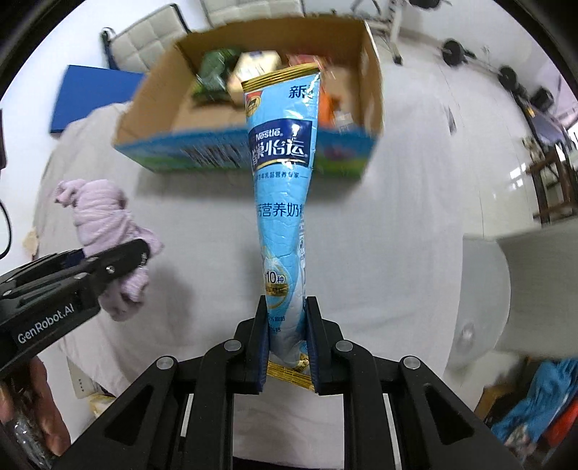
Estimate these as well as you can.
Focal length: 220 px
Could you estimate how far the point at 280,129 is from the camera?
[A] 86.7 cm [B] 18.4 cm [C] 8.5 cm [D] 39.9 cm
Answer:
[C] 8.5 cm
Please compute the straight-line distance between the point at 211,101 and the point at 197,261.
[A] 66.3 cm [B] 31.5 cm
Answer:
[B] 31.5 cm
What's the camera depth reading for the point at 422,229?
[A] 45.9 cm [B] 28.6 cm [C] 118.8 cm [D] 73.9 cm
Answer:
[B] 28.6 cm
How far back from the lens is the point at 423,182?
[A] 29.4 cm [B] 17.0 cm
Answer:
[A] 29.4 cm
